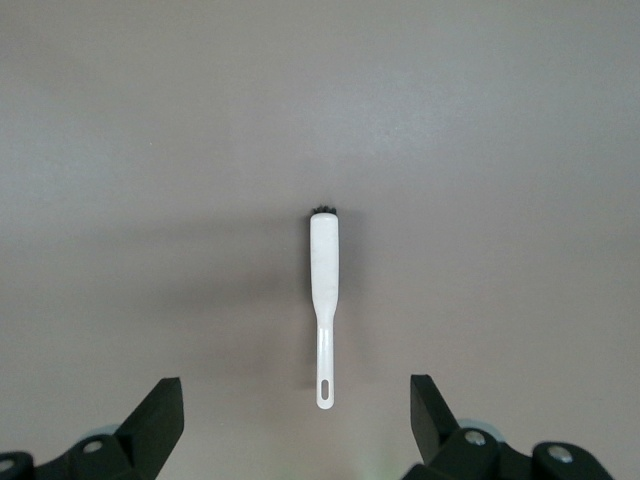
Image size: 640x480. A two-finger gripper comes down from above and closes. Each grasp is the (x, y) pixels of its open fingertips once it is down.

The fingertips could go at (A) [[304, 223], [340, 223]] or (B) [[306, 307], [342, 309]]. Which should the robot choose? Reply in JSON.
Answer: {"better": "B", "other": "off_balance"}

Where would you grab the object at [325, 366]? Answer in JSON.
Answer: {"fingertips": [[306, 303], [343, 302]]}

